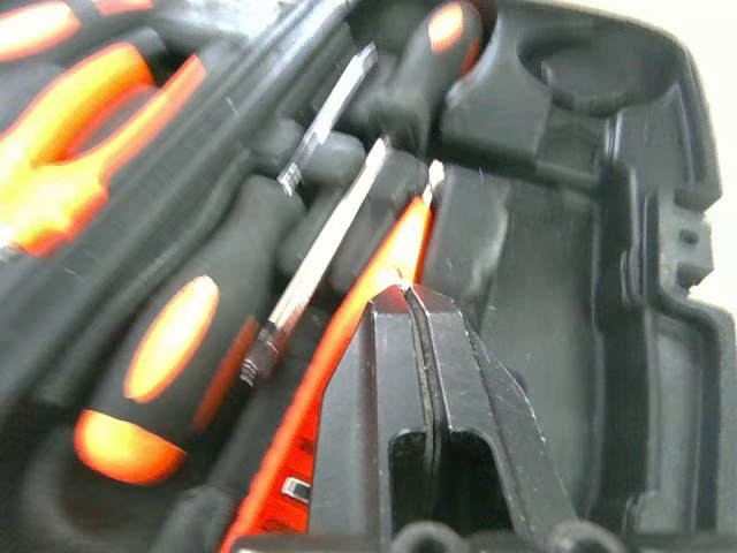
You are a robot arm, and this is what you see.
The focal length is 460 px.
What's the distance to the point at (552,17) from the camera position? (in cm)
The point at (552,17) sits about 18 cm away.
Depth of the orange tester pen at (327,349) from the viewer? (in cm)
Approximately 10 cm.
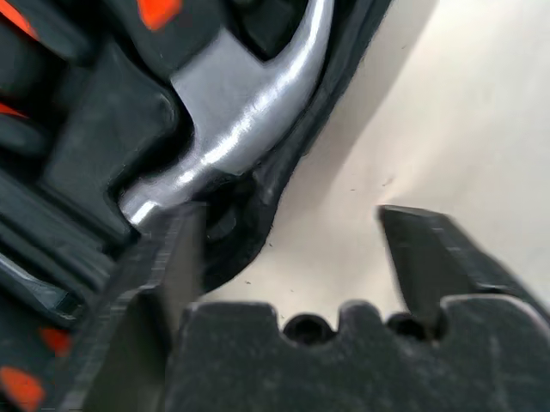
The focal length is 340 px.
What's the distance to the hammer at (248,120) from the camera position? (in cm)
The hammer at (248,120) sits about 9 cm away.
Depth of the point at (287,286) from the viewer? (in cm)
Approximately 12 cm.
